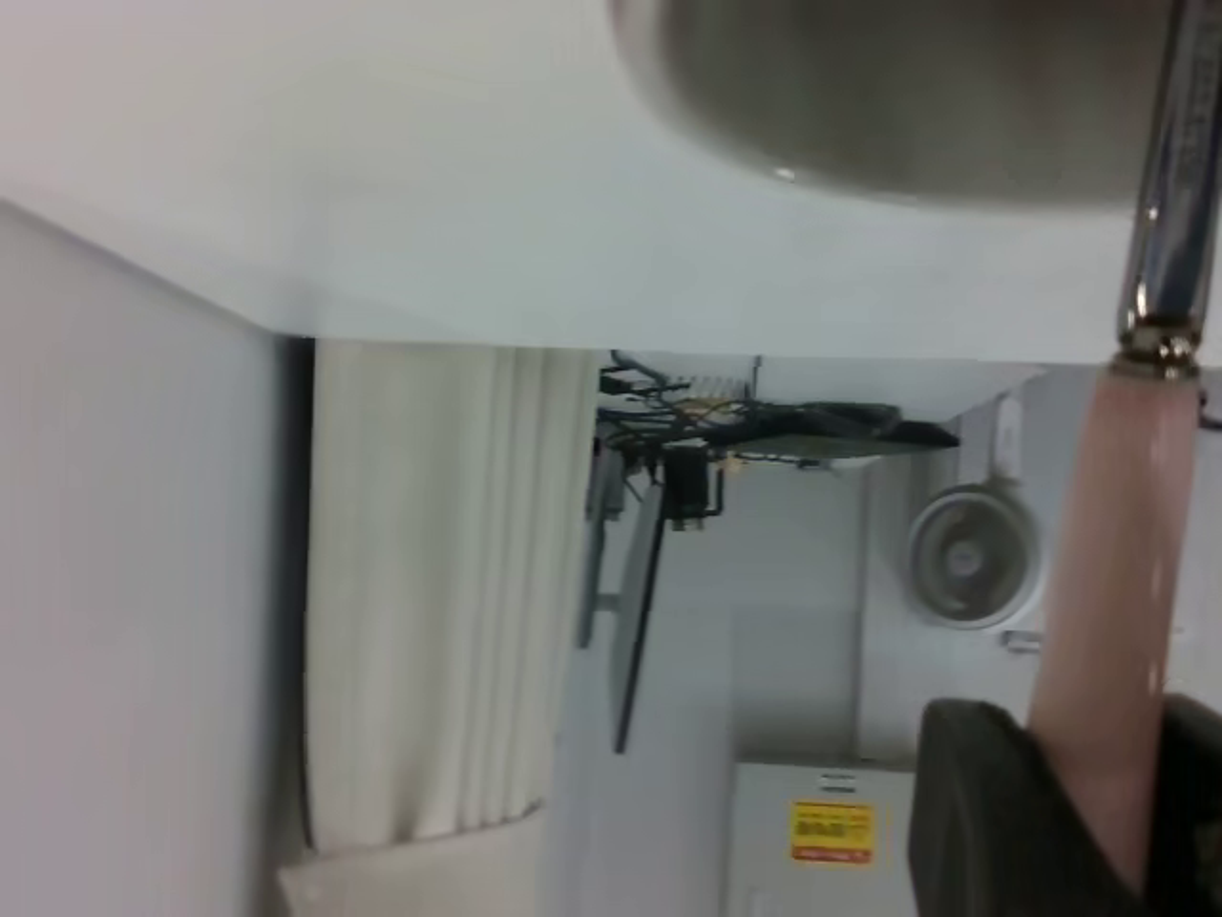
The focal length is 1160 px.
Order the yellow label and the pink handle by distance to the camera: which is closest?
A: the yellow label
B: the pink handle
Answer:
B
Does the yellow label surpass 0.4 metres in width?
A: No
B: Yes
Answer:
A
